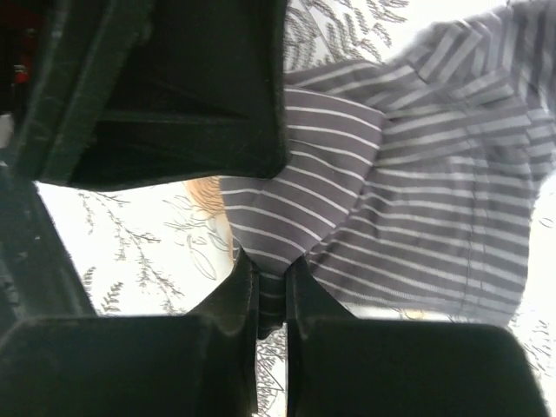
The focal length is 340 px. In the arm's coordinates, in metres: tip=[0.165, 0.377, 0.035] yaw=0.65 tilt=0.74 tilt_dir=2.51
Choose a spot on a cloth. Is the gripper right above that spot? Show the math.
Cloth: pixel (406, 190)
Spot straight below the gripper: (282, 248)
Error right in the image ~ 0.053 m
Error up in the image ~ 0.029 m
Image right, in the arm's axes = (cos(yaw), sin(yaw)) = (cos(0.65), sin(0.65)) = (0.796, 0.605)
Image up, in the arm's axes = (-sin(yaw), cos(yaw)) = (-0.605, 0.796)
Move = error right * image right + error up * image up = 0.053 * (0.796, 0.605) + 0.029 * (-0.605, 0.796) = (0.025, 0.055) m
Goal = tip + move = (0.165, 0.377) + (0.025, 0.055) = (0.190, 0.432) m
Length of the move = sqrt(0.025**2 + 0.055**2) = 0.060 m
Lined up (within 0.02 m)? 0.060 >= 0.02, so no
